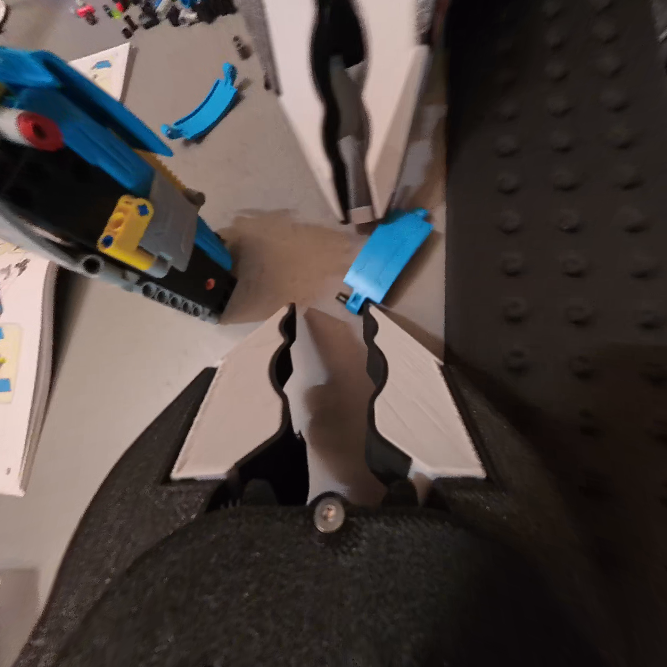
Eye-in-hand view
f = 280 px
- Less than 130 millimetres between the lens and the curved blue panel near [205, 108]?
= No
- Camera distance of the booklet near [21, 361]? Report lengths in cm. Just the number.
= 18.3
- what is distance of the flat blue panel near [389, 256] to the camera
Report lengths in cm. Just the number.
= 14.8
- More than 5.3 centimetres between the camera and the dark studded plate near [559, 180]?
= Yes
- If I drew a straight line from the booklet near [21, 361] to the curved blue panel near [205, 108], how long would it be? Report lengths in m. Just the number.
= 0.220
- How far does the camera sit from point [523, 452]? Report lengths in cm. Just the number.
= 6.7
